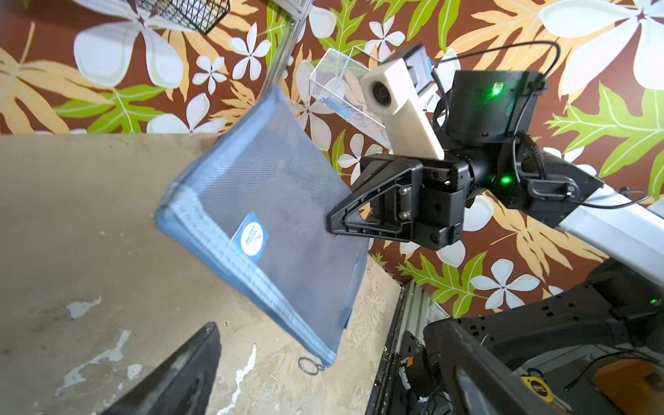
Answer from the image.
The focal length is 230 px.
[request] Check the photo: how much farther is the spot at pixel [361, 369] than the spot at pixel [245, 136]?
[reply] Behind the spot at pixel [245, 136], at a greater camera distance, sits the spot at pixel [361, 369], by 30.8 cm.
[request] Estimate the distance between the camera and the spot at pixel [311, 85].
[reply] From the lens, the spot at pixel [311, 85] is about 58.4 cm away.
[request] Does the spot at pixel [356, 243] appear deeper in the image than the spot at pixel [182, 42]? Answer yes or no.
[reply] No
[request] how far away is the spot at pixel [402, 79] from the camera in this shot
[reply] In camera coordinates, the spot at pixel [402, 79] has a depth of 17.0 cm.
[request] Let me know the depth of the spot at pixel [226, 266].
[reply] The spot at pixel [226, 266] sits 10.5 cm from the camera.
[request] The spot at pixel [245, 136] and the spot at pixel [402, 79]: distance?
[reply] The straight-line distance between the spot at pixel [245, 136] and the spot at pixel [402, 79] is 12.0 cm.
